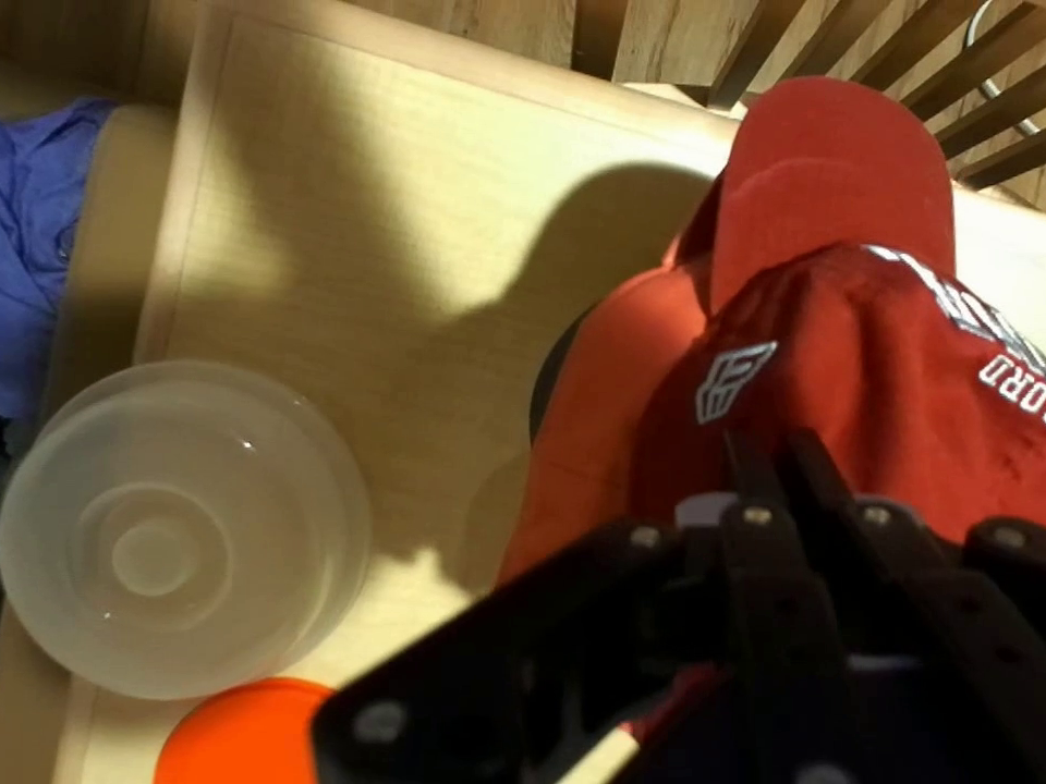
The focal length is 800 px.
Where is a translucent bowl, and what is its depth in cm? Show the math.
Location: (182, 531)
Endpoints: (131, 368), (231, 685)
Apparent size = √((231 - 131)² + (685 - 368)²) = 332 px
True size ≈ 18.7 cm
Distance = focal length × true size / apparent size = 800 × 18.7 / 332 = 45.1 cm
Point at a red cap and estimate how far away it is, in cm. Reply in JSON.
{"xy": [802, 322], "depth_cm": 19.0}
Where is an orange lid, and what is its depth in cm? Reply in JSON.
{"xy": [240, 742], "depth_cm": 48.7}
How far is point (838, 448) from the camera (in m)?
0.17
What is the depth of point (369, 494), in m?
0.49
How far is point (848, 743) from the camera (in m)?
0.07
